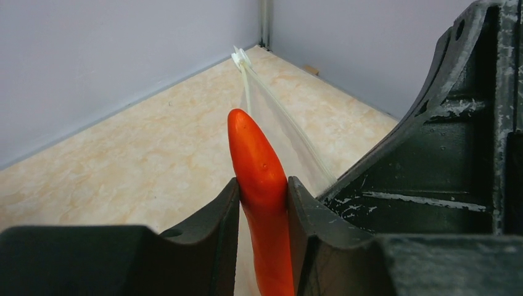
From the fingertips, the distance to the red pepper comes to 2.1cm.
